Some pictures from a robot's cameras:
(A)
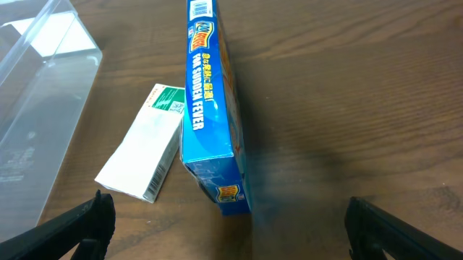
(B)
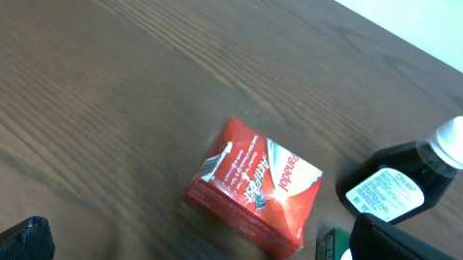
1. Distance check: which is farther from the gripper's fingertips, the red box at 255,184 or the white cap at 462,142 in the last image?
The white cap.
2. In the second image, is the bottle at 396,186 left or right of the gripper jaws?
Right.
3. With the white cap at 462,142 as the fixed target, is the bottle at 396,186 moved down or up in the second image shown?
Up.
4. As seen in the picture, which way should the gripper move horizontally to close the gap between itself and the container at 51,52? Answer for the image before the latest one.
Left.
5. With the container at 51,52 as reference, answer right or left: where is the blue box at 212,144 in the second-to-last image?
Right.
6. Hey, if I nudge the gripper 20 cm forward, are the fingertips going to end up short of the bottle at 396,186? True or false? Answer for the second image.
False.
